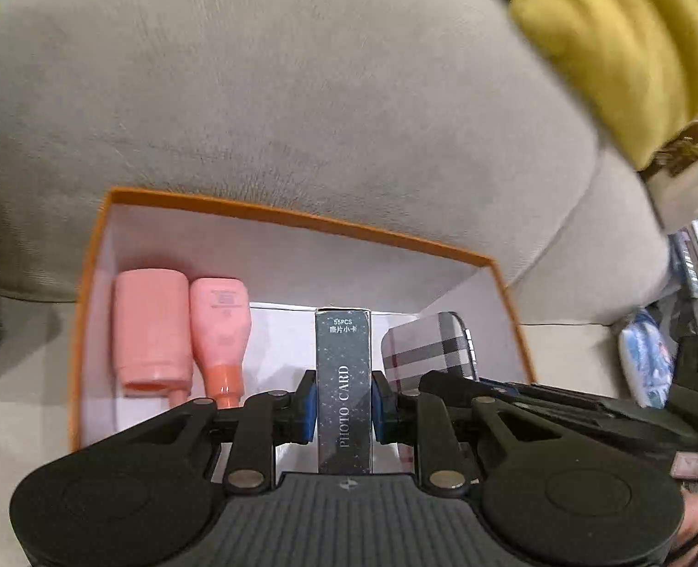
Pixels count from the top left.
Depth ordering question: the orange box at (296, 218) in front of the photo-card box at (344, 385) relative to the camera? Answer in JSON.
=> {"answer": false}
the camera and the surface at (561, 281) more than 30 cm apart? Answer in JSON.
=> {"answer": true}
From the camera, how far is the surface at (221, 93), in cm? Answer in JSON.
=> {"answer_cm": 13.5}
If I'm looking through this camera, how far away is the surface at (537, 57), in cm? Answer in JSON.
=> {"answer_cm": 18.7}
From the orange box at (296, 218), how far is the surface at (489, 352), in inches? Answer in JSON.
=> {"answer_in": 8.1}
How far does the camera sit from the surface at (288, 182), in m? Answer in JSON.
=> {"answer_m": 0.186}
